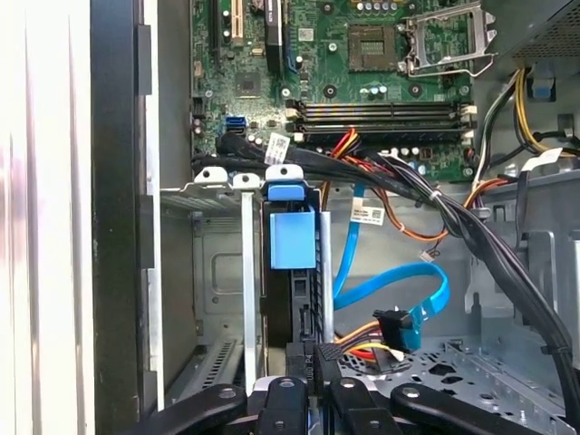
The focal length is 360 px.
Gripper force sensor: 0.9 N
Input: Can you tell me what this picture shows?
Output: It shows the inside of an opened desktop computer case, with a circuit board, bundled cables and a blue latch, and a black gripper reaching in from the bottom edge.
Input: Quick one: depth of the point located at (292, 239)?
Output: 16.9 cm
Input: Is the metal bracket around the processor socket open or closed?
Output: It is open, swung away from the socket.
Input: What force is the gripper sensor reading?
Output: 0.9 N
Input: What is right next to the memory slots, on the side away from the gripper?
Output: The processor socket and its metal bracket are next to them on that side.
